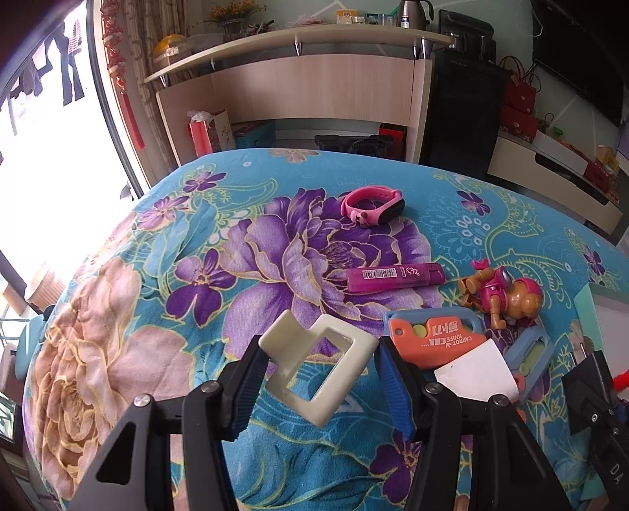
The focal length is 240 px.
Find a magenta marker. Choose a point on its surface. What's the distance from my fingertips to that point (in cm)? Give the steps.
Where the fingertips would meet: pixel (318, 340), depth ≈ 13.1 cm
Magenta marker: pixel (395, 277), depth ≈ 18.0 cm
Forward = object depth − fingertip depth = 18.0 − 13.1 = 4.9 cm
Right of the fingertips ≈ 5.9 cm
Down from the fingertips ≈ -3.5 cm
Total distance = √(forward² + right² + down²) = √(4.9² + 5.9² + (-3.5)²) = 8.4 cm
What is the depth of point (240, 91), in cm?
109.2
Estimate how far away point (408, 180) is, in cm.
27.7
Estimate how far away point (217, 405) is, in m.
0.067
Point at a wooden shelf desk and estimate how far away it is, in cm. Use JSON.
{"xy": [314, 90], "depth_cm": 103.6}
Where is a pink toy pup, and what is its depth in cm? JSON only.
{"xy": [503, 296], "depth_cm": 14.6}
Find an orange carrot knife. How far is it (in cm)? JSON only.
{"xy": [432, 340], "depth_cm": 13.5}
